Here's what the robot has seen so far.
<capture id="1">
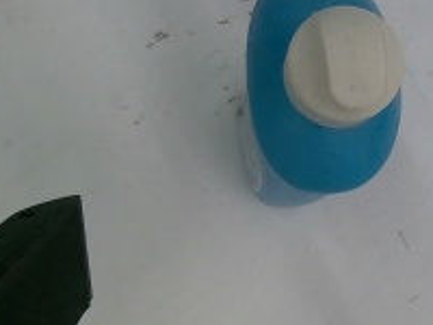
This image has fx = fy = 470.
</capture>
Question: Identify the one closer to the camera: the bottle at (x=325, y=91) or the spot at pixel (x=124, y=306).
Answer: The bottle at (x=325, y=91).

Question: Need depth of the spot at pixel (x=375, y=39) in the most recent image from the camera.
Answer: 120 mm.

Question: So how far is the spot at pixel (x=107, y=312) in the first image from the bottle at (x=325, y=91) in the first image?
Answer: 241 mm.

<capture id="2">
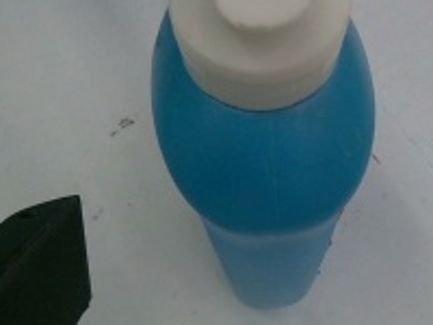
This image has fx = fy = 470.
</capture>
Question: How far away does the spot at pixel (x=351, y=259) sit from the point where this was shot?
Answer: 247 mm.

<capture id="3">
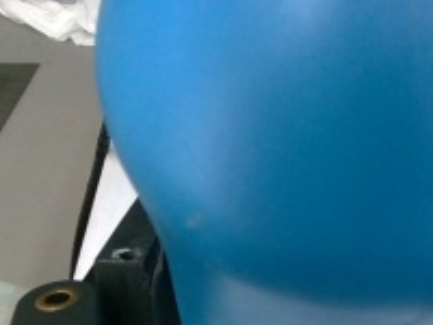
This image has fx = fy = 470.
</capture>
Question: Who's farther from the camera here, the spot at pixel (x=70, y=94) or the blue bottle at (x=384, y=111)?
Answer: The spot at pixel (x=70, y=94).

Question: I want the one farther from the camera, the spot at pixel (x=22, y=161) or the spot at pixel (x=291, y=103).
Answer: The spot at pixel (x=22, y=161).

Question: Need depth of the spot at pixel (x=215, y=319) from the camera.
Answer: 62 mm.

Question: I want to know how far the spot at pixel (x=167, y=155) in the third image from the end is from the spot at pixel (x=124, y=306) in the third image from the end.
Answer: 103 mm.

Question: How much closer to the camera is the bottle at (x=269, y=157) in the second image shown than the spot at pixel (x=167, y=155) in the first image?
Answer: 223 mm.

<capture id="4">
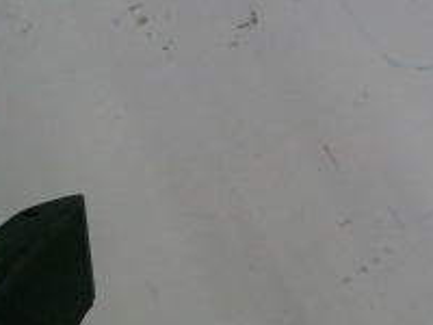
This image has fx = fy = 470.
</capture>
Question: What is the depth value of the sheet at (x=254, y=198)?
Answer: 264 mm.

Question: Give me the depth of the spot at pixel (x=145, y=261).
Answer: 256 mm.

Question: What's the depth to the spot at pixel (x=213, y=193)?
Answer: 265 mm.

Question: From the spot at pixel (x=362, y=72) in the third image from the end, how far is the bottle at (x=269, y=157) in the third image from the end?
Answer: 29 mm.

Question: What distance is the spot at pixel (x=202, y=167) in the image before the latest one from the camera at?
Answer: 48 mm.

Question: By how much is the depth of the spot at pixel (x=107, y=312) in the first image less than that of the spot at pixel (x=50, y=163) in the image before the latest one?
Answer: 1038 mm.

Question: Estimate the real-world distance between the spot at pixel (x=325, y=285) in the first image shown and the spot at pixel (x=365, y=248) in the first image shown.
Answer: 36 mm.

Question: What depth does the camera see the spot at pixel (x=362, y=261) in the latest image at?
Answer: 254 mm.

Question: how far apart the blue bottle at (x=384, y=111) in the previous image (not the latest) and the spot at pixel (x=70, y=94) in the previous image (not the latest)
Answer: 1618 mm.

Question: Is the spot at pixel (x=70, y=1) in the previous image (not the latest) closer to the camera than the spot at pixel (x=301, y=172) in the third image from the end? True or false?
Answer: False.

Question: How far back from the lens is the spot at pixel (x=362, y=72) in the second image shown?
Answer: 102 mm.

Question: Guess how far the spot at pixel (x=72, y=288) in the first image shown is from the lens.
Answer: 90 mm.

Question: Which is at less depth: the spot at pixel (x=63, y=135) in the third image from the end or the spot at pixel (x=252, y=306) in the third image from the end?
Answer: The spot at pixel (x=252, y=306) in the third image from the end.

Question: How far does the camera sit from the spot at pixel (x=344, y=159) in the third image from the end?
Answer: 98 mm.

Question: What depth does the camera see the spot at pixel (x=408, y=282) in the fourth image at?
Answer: 251 mm.

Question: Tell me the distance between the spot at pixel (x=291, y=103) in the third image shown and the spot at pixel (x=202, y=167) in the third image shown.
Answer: 11 mm.

